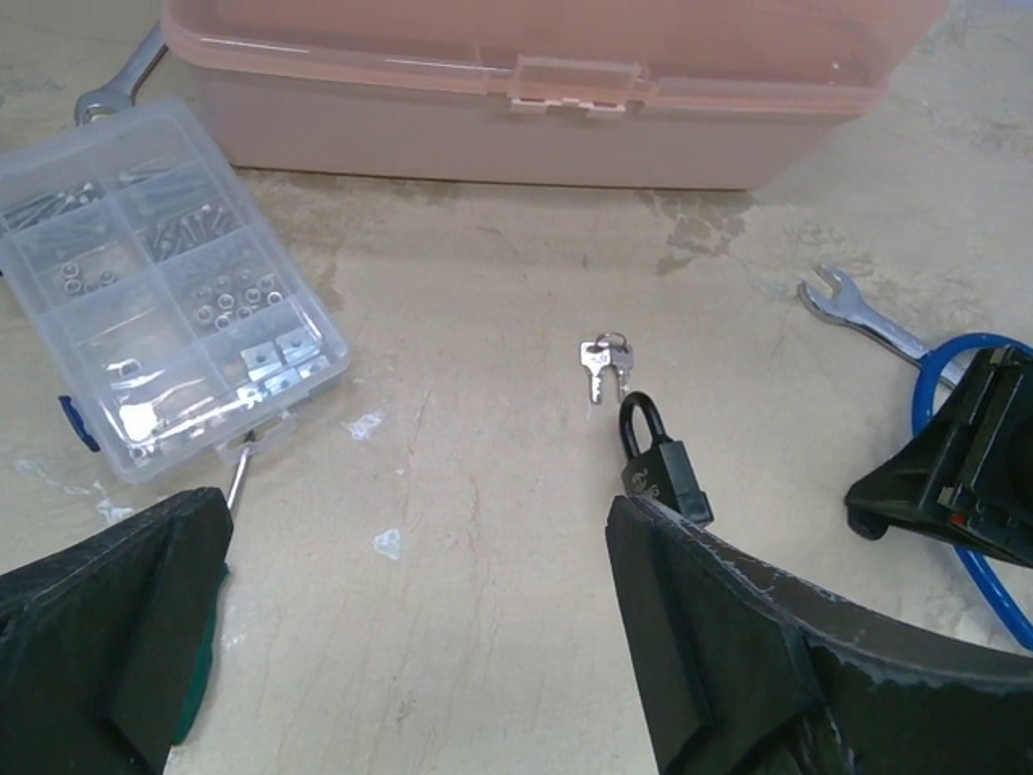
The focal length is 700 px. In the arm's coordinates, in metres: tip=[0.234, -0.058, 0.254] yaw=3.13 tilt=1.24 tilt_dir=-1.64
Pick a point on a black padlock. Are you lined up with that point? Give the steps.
Black padlock: pixel (657, 475)
Where the gripper would land if it went straight down: (360, 611)
Error right in the image ≈ 0.157 m
Error up in the image ≈ 0.070 m
Image right, in the arm's axes = (cos(yaw), sin(yaw)) = (cos(3.13), sin(3.13)) = (-1.000, 0.012)
Image up, in the arm's axes = (-sin(yaw), cos(yaw)) = (-0.012, -1.000)
Move = error right × image right + error up × image up = 0.157 × (-1.000, 0.012) + 0.070 × (-0.012, -1.000) = (-0.158, -0.068) m
Goal = tip + move = (0.234, -0.058) + (-0.158, -0.068) = (0.076, -0.126) m
Length of the move = √((-0.158)² + (-0.068)²) = 0.172 m
Lined up (within 0.02 m)? 0.172 ≥ 0.02, so no
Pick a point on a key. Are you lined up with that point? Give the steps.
Key: pixel (596, 359)
Where the gripper would land if it went straight down: (360, 611)
Error right in the image ≈ 0.144 m
Error up in the image ≈ 0.159 m
Image right, in the arm's axes = (cos(yaw), sin(yaw)) = (cos(3.13), sin(3.13)) = (-1.000, 0.012)
Image up, in the arm's axes = (-sin(yaw), cos(yaw)) = (-0.012, -1.000)
Move = error right × image right + error up × image up = 0.144 × (-1.000, 0.012) + 0.159 × (-0.012, -1.000) = (-0.146, -0.157) m
Goal = tip + move = (0.234, -0.058) + (-0.146, -0.157) = (0.088, -0.215) m
Length of the move = √((-0.146)² + (-0.157)²) = 0.214 m
Lined up (within 0.02 m)? 0.214 ≥ 0.02, so no
